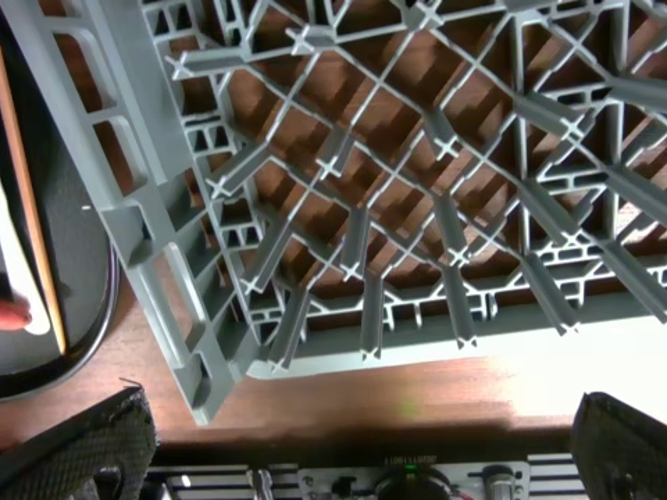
the spot at (x=10, y=442) distance to camera:
458 millimetres
camera-to-spot at (x=21, y=275) distance:
359 millimetres
farther item, the spot at (x=325, y=184) vs the spot at (x=375, y=340):
the spot at (x=325, y=184)
camera-to-spot at (x=147, y=181) distance:
245 millimetres
the spot at (x=39, y=103) depth estimate:
303 millimetres
line length the spot at (x=39, y=103) to the spot at (x=10, y=442):
345 millimetres
depth reading for the spot at (x=256, y=181):
308 millimetres
